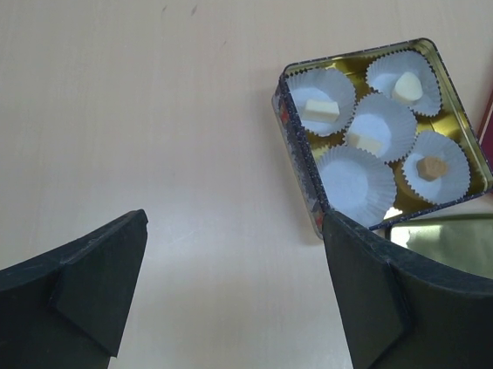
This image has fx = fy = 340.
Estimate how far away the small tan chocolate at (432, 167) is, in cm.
35.3
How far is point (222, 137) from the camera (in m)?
0.355
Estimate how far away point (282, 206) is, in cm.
34.4
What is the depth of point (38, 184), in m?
0.323
